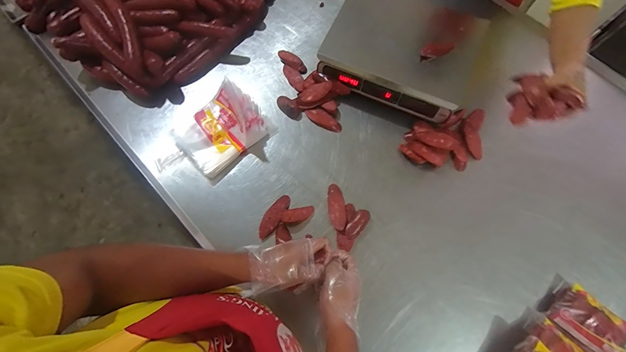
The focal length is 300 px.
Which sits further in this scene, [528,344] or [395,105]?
[395,105]

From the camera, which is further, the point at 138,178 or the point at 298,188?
the point at 138,178

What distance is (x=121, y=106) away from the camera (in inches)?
30.63

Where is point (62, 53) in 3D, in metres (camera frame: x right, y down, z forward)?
(-0.633, -0.311, 0.748)

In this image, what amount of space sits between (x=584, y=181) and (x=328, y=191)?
62.2 cm

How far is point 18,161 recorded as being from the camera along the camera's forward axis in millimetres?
1528

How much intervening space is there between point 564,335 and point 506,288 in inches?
4.61

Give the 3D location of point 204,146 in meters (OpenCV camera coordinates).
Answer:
(-0.261, -0.070, 0.715)

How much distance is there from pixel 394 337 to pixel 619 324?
1.426 feet

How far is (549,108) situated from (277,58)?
63.4 centimetres

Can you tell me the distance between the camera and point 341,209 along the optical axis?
2.241 ft

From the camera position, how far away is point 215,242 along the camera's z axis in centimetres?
67.6

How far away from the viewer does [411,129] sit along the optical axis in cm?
74.9

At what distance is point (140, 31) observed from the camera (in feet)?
2.48

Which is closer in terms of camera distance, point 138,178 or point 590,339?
point 590,339

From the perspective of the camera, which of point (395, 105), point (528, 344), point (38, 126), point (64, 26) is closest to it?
point (528, 344)

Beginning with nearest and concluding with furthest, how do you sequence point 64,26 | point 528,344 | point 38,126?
1. point 528,344
2. point 64,26
3. point 38,126

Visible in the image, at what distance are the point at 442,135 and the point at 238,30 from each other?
617mm

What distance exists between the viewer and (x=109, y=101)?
78.7 centimetres

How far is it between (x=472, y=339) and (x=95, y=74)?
1107 mm

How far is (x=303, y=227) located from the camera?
69.0cm

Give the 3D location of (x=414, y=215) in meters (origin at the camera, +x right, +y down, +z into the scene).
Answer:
(0.241, 0.093, 0.699)

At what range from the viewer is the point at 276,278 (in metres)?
0.51
